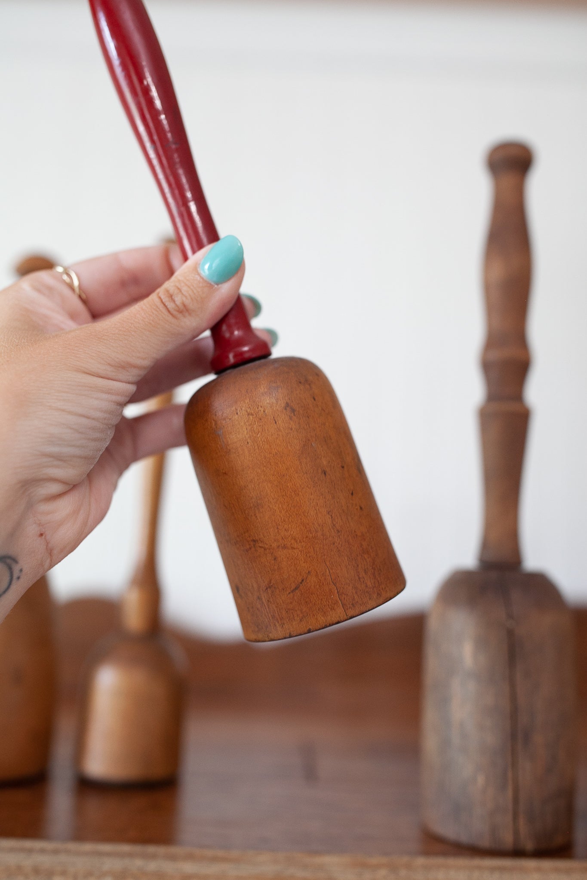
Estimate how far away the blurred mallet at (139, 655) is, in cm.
56.6
